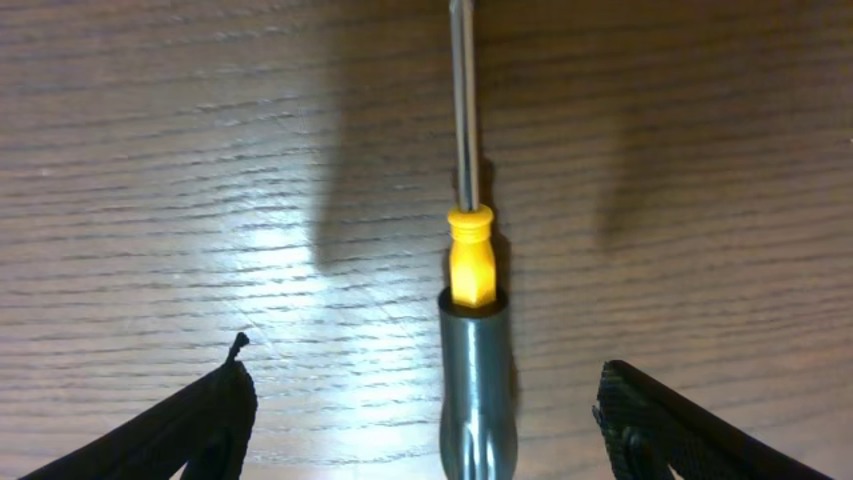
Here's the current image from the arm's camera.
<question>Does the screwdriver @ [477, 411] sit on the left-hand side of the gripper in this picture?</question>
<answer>no</answer>
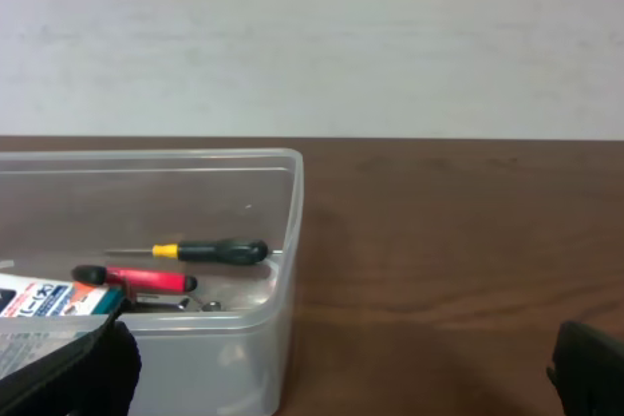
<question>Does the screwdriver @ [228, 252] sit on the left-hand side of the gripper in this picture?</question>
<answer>yes</answer>
